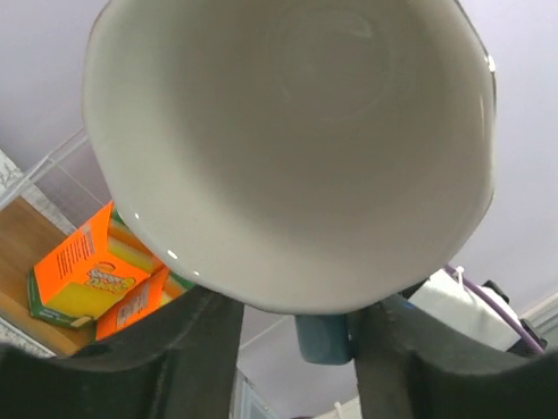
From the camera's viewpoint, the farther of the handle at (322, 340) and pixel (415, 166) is the handle at (322, 340).
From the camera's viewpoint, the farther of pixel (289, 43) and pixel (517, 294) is pixel (517, 294).
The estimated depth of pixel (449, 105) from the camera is 9.1 cm.
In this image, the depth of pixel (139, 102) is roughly 9.6 cm.
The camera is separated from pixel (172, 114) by 10.3 cm.
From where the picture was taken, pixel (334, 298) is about 9.5 cm away.
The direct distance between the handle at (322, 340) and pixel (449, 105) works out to 6.9 cm.
